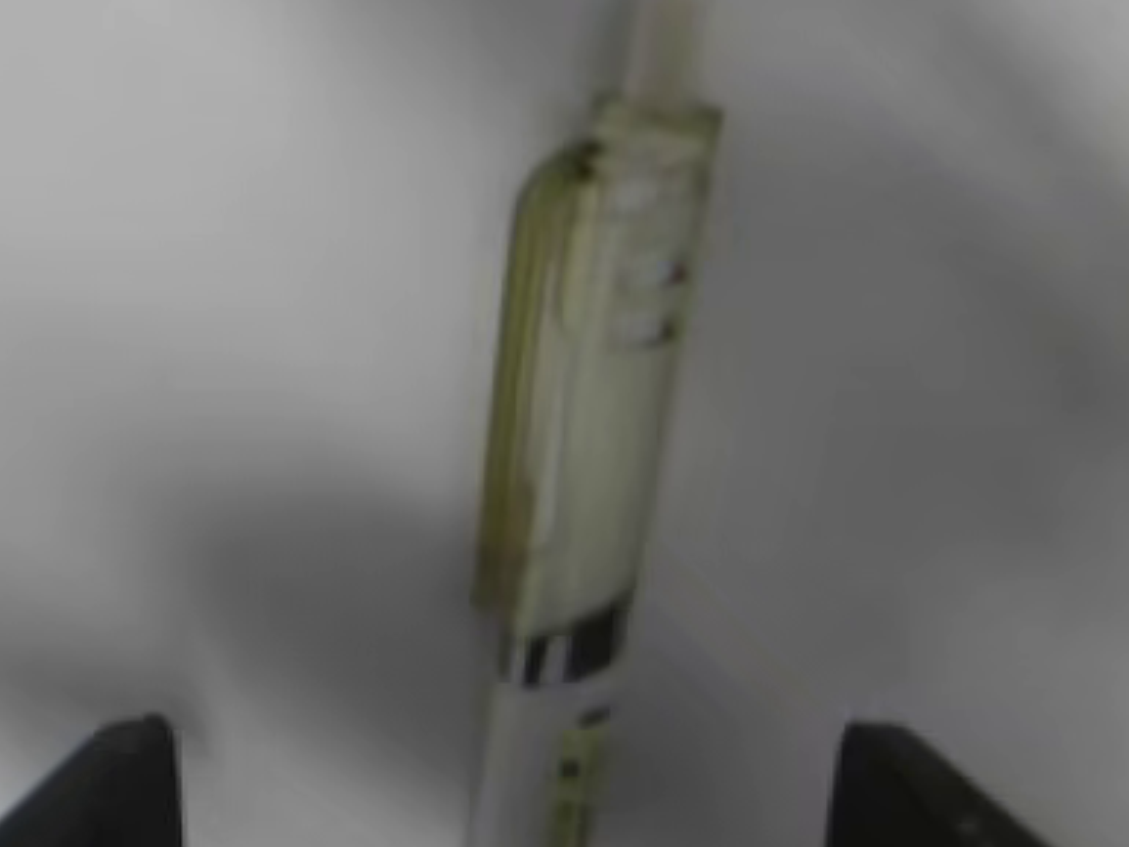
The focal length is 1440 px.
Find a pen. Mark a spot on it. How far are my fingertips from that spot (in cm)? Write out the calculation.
Where the fingertips would meet: pixel (496, 821), depth ~ 12.0 cm
Pen: pixel (608, 215), depth ~ 12.0 cm
Forward = object depth - fingertip depth = 12.0 - 12.0 = 0.0 cm
Right of the fingertips ~ 0.9 cm
Down from the fingertips ~ -5.1 cm
Total distance = sqrt(forward**2 + right**2 + down**2) = sqrt(0.0**2 + 0.9**2 + (-5.1)**2) = 5.2 cm
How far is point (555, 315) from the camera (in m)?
0.125
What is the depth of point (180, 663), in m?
0.142
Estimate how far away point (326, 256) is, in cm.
12.7
